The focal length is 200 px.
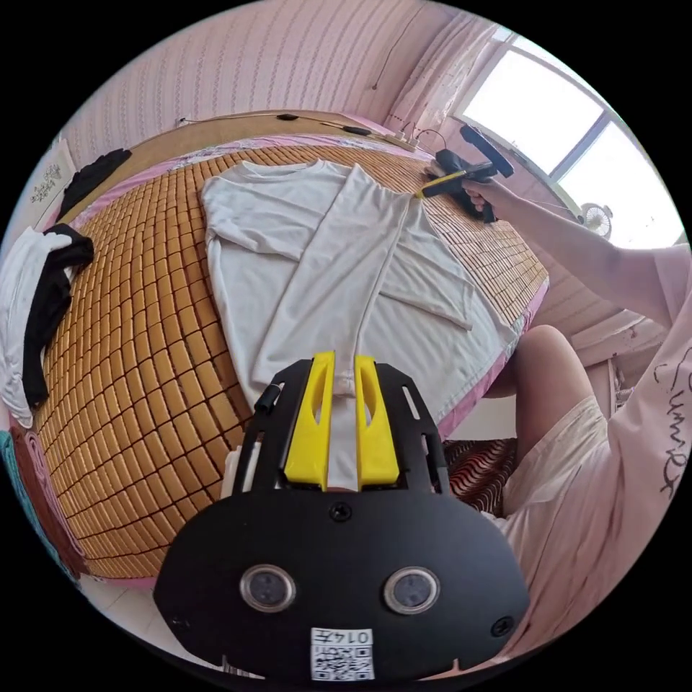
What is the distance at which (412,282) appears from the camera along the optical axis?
347 mm

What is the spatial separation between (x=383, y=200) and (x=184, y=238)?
0.46m

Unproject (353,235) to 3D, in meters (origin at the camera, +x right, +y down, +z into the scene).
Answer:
(0.010, -0.223, 0.352)

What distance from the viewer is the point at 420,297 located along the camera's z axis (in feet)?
1.11

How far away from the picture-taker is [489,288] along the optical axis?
1.441 feet

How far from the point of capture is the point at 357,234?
35.5cm

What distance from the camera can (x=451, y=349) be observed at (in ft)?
1.05

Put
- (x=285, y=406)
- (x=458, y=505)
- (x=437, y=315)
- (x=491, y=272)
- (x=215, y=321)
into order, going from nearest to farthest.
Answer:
(x=458, y=505)
(x=285, y=406)
(x=215, y=321)
(x=437, y=315)
(x=491, y=272)

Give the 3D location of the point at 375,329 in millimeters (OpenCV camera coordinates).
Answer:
(39, -32, 294)

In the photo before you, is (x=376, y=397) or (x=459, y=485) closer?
(x=376, y=397)

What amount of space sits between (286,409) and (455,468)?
0.52 meters

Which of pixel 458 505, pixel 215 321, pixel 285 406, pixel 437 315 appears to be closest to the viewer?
pixel 458 505

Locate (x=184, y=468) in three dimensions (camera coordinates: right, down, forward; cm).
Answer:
(-19.0, 13.6, 16.6)

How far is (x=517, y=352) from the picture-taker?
45.6 cm

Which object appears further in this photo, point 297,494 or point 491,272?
point 491,272

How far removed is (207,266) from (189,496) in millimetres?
323

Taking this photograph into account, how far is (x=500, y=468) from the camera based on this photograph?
1.047 feet

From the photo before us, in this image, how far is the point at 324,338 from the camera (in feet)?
0.88

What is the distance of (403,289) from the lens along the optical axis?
0.33 meters

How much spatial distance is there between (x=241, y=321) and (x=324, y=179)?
0.45 m

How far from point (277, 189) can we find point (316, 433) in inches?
20.25

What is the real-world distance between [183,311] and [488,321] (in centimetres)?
56.3

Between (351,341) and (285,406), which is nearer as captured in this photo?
(285,406)
